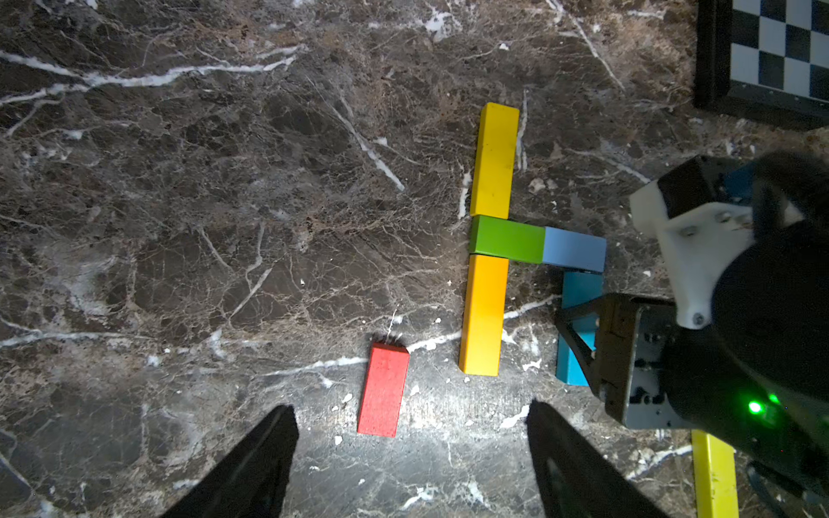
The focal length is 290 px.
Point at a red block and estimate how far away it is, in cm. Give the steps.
Pixel: (383, 393)
Opposite edges: (364, 382), (403, 390)
Span in the image = √((403 - 364)² + (390 - 382)²) = 40 px
Physical span ≈ 3.1 cm
Depth = focal length × physical span / span in the image = 290 × 3.1 / 40 = 22.5 cm
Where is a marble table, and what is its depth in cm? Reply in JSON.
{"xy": [180, 225], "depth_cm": 21.8}
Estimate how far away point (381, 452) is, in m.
0.235
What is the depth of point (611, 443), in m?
0.267
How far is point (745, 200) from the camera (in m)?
0.139
